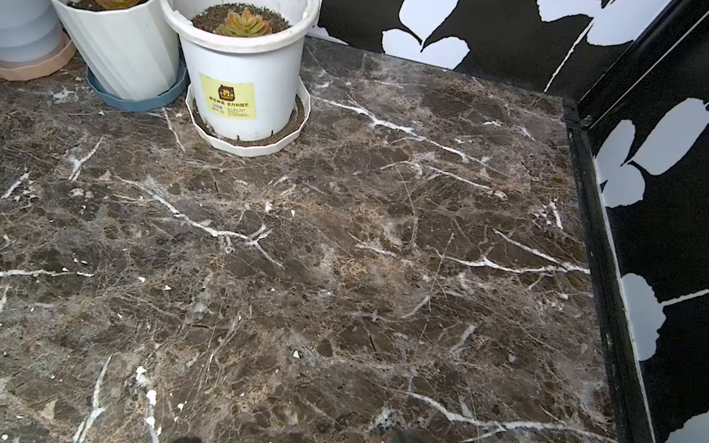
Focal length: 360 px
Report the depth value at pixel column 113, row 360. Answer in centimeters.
29.5 centimeters

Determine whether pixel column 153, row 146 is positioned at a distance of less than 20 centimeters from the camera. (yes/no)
no

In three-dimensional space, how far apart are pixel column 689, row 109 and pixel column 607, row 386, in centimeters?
34.8 centimeters

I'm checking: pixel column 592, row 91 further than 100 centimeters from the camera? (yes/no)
no

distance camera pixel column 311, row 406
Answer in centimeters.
32.2 centimeters

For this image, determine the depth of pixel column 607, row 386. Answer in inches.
16.1 inches

